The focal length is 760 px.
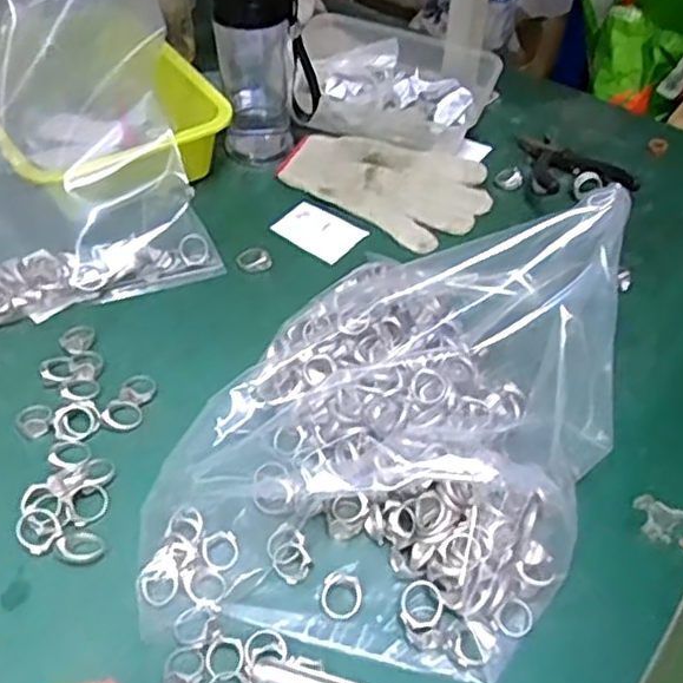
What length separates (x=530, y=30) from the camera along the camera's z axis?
84.98 inches

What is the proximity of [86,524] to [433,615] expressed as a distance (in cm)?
22.4

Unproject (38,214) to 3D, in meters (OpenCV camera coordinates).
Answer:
(-0.252, -0.106, 0.647)

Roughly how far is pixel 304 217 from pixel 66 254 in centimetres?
21.1

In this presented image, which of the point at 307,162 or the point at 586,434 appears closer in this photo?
the point at 586,434

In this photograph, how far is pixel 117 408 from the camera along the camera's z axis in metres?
0.55

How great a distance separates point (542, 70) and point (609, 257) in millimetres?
1915

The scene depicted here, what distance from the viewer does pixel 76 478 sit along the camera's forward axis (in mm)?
502

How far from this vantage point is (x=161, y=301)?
638 mm

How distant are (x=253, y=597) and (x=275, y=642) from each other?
3.8 centimetres

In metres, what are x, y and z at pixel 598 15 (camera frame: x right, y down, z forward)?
(0.591, -0.748, 1.729)

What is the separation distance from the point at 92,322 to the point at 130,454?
136 millimetres

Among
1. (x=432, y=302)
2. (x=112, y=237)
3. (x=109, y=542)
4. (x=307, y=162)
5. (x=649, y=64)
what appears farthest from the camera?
(x=649, y=64)

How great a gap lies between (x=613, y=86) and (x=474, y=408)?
4.648 ft

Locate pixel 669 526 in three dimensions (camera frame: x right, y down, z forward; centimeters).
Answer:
(21.5, 12.1, 48.8)

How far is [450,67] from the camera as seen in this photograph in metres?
0.88

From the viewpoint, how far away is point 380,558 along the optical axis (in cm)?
47.2

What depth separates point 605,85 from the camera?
1.71 m

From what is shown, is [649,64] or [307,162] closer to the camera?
[307,162]

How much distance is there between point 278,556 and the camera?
0.47 meters

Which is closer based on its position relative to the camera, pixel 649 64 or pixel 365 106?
pixel 365 106

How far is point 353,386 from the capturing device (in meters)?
0.52

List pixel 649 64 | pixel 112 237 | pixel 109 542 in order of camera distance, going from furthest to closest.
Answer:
pixel 649 64, pixel 112 237, pixel 109 542
